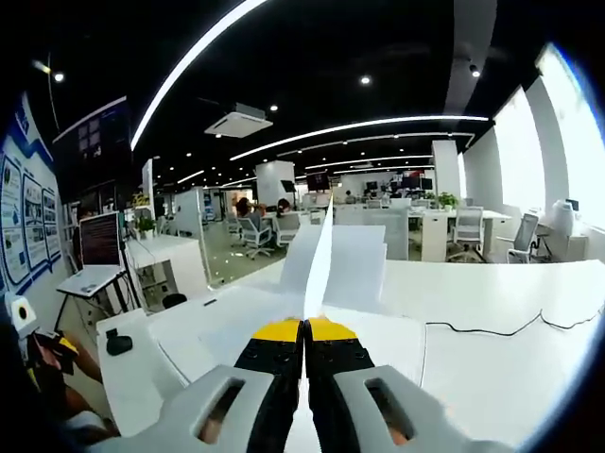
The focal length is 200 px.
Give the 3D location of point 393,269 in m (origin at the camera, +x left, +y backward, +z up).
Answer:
(-0.411, -0.828, -0.184)

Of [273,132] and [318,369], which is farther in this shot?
[273,132]

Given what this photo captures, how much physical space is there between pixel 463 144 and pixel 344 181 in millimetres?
3936

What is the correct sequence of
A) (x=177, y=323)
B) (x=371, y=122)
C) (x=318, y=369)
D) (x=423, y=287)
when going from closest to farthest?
(x=318, y=369), (x=177, y=323), (x=423, y=287), (x=371, y=122)

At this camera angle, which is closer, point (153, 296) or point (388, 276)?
point (388, 276)

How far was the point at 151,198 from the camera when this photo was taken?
8.942ft

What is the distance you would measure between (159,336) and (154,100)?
9.098 ft

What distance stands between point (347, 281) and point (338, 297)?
0.035 meters

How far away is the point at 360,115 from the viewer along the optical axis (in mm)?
3652

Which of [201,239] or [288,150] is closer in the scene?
[201,239]

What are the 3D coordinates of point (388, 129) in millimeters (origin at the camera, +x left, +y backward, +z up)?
(-2164, -4249, 2510)

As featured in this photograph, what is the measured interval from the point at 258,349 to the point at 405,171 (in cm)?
580.0

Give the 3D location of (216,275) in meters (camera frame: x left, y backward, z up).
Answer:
(1.442, -3.021, -0.764)

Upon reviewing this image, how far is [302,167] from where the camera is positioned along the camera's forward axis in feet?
16.368

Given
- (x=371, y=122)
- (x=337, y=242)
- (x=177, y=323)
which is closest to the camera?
(x=177, y=323)

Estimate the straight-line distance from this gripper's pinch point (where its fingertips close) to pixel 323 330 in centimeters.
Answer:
3.8

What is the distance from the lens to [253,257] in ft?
12.443

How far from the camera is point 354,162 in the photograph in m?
4.726

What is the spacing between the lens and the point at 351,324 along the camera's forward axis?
28.0 cm

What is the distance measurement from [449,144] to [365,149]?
249.3cm

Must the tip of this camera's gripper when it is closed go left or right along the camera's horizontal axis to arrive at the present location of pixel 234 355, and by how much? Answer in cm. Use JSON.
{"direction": "left", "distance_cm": 10.3}

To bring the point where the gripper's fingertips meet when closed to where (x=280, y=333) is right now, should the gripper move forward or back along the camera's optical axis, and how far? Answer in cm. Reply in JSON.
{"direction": "back", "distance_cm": 4.0}

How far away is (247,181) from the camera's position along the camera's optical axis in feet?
15.936

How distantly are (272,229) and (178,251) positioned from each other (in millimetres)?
1929

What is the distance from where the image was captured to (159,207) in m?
4.601

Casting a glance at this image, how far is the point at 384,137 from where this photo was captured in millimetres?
4381

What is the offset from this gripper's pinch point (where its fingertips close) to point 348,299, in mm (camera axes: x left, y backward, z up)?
(-73, -224, -77)
